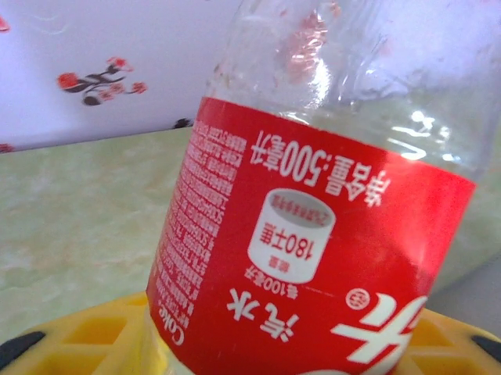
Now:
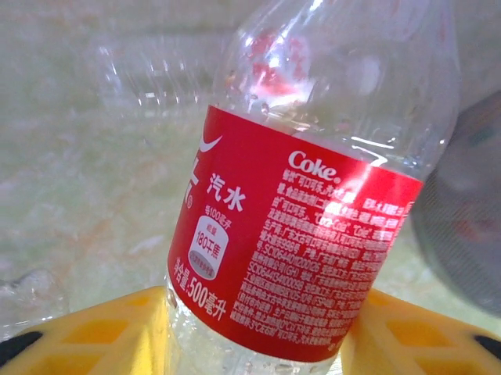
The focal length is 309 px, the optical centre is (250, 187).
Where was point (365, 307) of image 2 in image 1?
on the gripper
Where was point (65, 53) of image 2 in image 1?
[124, 288]
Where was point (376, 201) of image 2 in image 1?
moved
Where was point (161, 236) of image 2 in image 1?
out of view
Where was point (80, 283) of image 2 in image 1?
out of view
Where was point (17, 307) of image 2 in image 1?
out of view
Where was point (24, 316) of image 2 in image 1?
out of view
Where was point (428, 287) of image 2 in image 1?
out of view
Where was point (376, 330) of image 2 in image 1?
on the gripper
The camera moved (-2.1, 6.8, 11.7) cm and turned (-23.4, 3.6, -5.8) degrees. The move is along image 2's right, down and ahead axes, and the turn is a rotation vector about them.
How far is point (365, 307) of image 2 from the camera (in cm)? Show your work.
Match in image 1: it moves with the camera, so can't triangulate
Depth by eye: about 7.7 cm
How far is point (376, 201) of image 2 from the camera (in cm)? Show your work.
Match in image 1: it moved, so can't triangulate
Depth by eye: about 6.2 cm
